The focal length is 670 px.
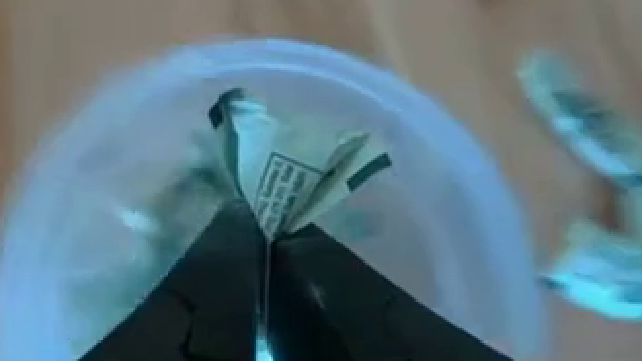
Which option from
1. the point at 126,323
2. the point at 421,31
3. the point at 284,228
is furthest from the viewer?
the point at 421,31

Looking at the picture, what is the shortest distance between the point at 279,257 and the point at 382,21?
0.181 metres

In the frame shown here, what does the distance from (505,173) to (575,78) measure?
1.92 inches

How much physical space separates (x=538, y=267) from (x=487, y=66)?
0.243ft

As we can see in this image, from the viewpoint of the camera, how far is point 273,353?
0.097 metres

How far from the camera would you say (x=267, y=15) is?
0.806 ft

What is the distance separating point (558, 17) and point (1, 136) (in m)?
0.213

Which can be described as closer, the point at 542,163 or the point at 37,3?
the point at 37,3

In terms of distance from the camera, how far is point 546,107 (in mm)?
251

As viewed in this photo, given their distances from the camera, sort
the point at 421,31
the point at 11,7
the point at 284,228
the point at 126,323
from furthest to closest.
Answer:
the point at 421,31
the point at 11,7
the point at 284,228
the point at 126,323

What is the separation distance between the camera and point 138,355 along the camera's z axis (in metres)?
0.060

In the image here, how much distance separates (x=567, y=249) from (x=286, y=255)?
17.1cm

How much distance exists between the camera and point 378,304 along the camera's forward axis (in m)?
0.075

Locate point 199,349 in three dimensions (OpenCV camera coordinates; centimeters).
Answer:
(-1.1, 1.6, 6.2)

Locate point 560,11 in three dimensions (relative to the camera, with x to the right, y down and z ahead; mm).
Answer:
(91, -66, 271)

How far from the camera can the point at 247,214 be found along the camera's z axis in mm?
103

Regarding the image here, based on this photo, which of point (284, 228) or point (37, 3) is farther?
point (37, 3)

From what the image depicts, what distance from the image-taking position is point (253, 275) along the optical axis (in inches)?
3.17

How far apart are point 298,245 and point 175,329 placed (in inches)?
1.11

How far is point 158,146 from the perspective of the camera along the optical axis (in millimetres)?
134

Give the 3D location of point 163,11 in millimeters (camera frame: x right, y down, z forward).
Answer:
(-59, -63, 238)

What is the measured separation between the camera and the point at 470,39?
259 millimetres
